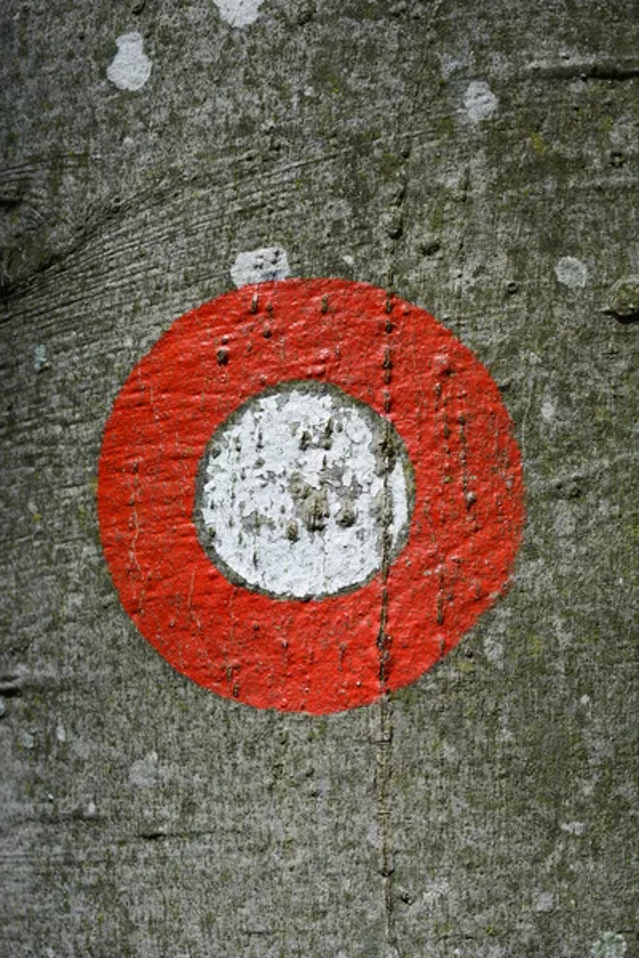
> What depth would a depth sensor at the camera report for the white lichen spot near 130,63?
41.7cm
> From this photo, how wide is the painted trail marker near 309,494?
10.3cm
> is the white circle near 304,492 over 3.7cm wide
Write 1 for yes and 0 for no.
1
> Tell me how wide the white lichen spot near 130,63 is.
0.9cm
